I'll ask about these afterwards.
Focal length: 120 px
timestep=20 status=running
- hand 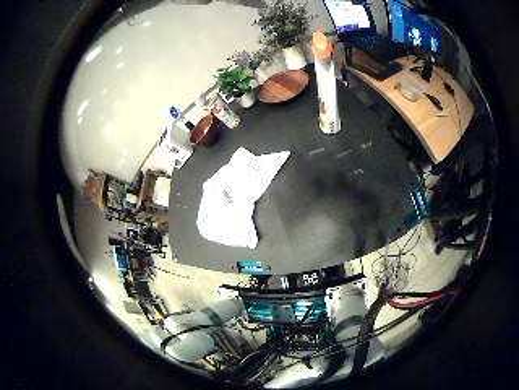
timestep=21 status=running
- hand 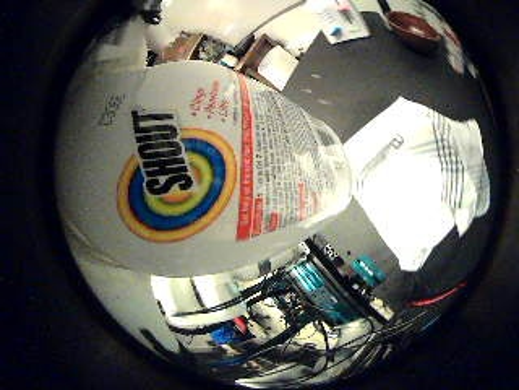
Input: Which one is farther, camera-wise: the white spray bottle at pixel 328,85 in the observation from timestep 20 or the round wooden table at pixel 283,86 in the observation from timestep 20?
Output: round wooden table
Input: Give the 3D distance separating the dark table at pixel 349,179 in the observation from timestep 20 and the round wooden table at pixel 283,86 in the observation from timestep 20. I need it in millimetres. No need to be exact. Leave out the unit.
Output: 499
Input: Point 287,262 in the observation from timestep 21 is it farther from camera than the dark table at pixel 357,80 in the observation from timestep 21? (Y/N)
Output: Y.
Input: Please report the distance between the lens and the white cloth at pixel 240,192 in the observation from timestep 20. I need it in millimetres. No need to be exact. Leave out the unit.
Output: 360
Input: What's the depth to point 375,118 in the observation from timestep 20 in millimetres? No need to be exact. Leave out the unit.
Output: 324
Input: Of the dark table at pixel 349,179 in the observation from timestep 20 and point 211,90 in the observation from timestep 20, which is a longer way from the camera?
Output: point 211,90 in the observation from timestep 20
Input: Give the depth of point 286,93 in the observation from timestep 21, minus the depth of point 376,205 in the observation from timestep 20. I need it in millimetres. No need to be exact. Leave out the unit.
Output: 215
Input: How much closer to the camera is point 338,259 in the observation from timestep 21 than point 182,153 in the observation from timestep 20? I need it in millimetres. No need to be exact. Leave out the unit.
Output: 324
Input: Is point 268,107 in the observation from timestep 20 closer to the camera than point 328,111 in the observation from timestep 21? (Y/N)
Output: N.
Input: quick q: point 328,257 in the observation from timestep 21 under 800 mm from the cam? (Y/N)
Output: Y.
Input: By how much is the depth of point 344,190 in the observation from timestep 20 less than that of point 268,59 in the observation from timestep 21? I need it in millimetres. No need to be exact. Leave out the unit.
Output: 530
